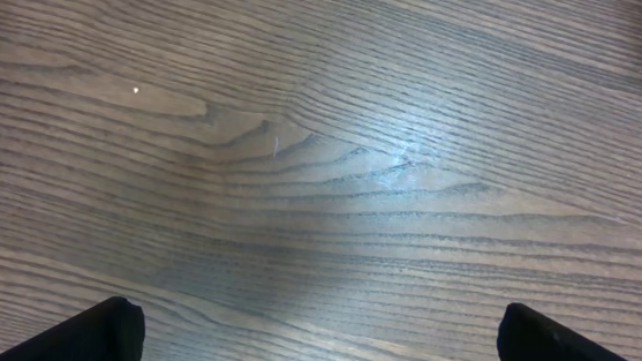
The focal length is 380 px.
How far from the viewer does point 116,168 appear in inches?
9.11

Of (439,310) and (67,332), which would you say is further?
(439,310)

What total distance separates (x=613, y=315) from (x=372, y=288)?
168 millimetres

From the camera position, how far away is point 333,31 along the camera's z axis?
0.233 meters

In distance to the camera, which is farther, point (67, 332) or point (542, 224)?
point (542, 224)

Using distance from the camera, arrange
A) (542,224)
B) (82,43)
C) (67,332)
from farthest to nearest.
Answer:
(542,224) → (82,43) → (67,332)

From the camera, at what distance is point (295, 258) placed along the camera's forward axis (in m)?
0.241

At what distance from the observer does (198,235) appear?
236 mm

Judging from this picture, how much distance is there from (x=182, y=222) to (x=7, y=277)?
0.384ft

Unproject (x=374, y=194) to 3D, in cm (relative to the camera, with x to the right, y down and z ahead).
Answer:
(3.4, 0.9, 24.1)

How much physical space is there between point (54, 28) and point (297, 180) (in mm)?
174

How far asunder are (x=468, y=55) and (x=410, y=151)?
7.0 centimetres

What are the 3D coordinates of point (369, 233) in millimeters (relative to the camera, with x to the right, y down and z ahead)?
(31, 34, 242)

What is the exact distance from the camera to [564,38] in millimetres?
240

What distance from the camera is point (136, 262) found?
0.235 metres

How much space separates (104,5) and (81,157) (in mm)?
94

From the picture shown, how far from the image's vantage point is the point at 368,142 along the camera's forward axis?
23.8cm

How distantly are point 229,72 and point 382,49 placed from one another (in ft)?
0.314

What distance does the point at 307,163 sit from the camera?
0.237 metres

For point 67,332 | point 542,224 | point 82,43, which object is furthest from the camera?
point 542,224

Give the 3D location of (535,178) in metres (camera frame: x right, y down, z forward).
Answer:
(0.140, -0.001, 0.245)

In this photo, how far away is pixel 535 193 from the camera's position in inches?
9.67
